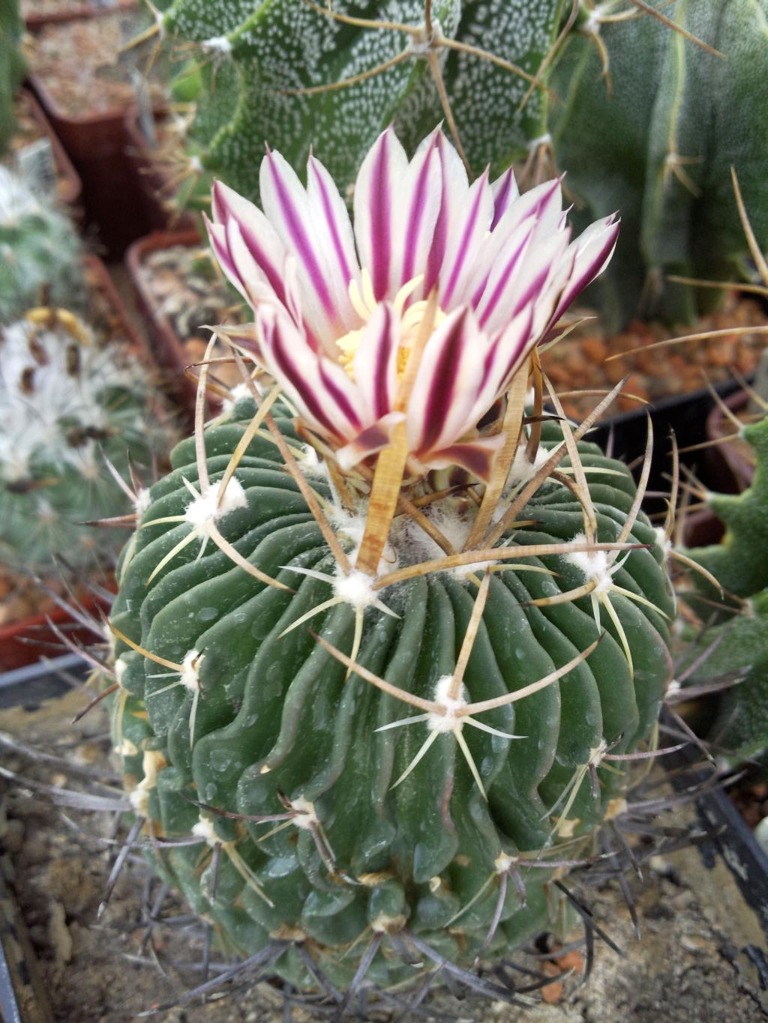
Compute the norm of the vector from the wavy ribbed cactus at (388, 591) to the purple and white striped petal at (302, 246).
[A] 9.2 cm [B] 4.3 cm
[B] 4.3 cm
What is the depth value of point (500, 591)?
[A] 32.2 cm [B] 17.0 cm
[B] 17.0 cm
What depth would a depth sensor at the camera report for the cactus flower?
[A] 8.4 cm [B] 2.2 cm [C] 4.3 cm [D] 16.5 cm
[D] 16.5 cm
Can you measure point (382, 790) to point (530, 582)?
[A] 13.5 cm [B] 3.2 cm [C] 6.5 cm [D] 1.5 cm
[B] 3.2 cm
